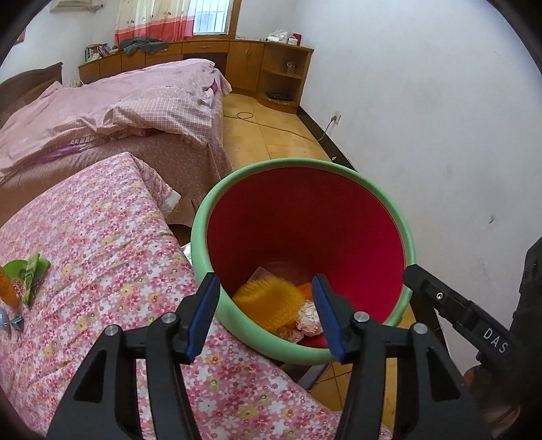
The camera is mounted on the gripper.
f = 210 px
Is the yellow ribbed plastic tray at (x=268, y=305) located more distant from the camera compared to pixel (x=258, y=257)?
Nope
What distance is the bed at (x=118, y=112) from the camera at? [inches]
Approx. 17.3 inches
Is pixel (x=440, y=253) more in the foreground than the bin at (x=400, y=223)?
Nope
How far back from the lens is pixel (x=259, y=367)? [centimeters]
Approx. 12.8 centimeters
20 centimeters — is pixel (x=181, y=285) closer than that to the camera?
Yep
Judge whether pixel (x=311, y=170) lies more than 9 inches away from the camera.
Yep
